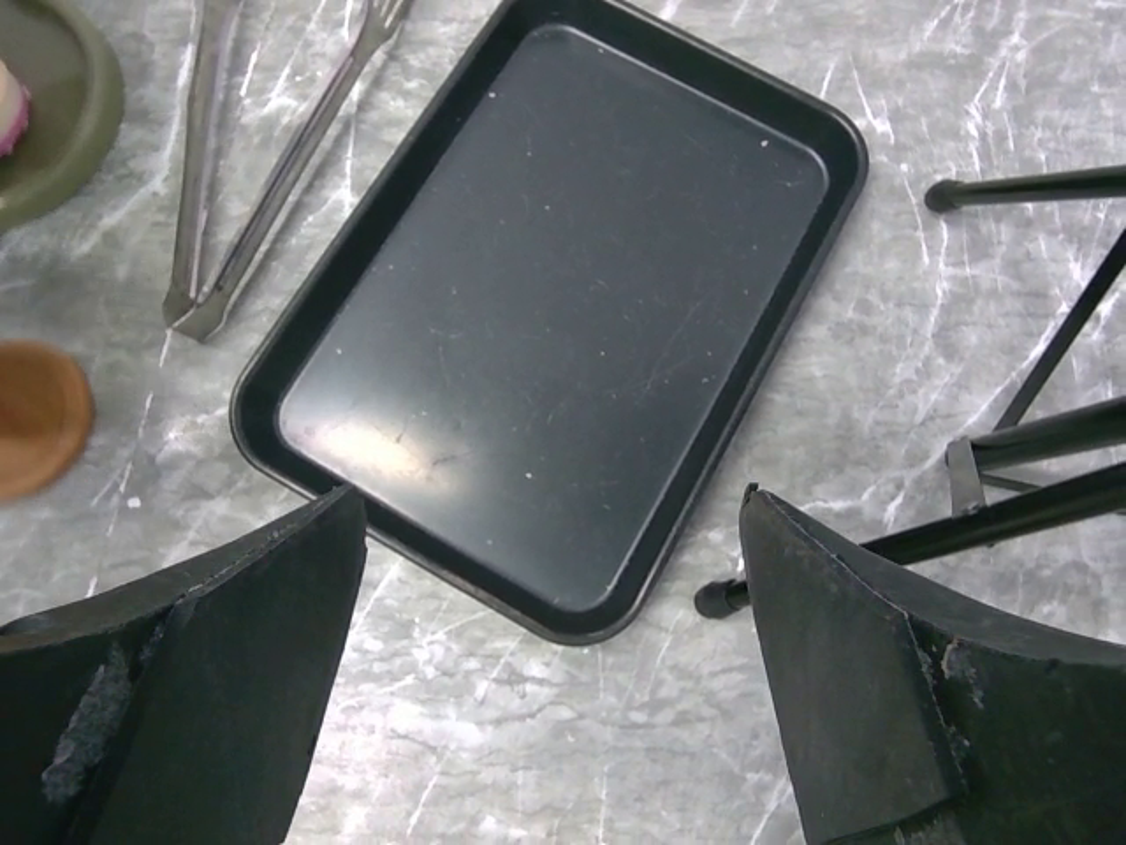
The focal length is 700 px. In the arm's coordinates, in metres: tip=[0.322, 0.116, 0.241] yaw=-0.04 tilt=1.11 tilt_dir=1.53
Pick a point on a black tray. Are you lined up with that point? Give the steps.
Black tray: at (525, 347)
Going straight down, the gripper lands at: (569, 552)
Gap right in the image ≈ -0.026 m
Gap up in the image ≈ 0.114 m
Image right, in the arm's axes = (cos(yaw), sin(yaw)) = (cos(-0.04), sin(-0.04)) = (0.999, -0.040)
Image up, in the arm's axes = (-sin(yaw), cos(yaw)) = (0.040, 0.999)
Move = gap right × image right + gap up × image up = -0.026 × (0.999, -0.040) + 0.114 × (0.040, 0.999) = (-0.021, 0.115) m
New position = tip + move = (0.322, 0.116) + (-0.021, 0.115) = (0.301, 0.231) m
Length of the move = √((-0.021)² + 0.115²) = 0.117 m
Lined up (within 0.02 m)? 0.117 ≥ 0.02, so no
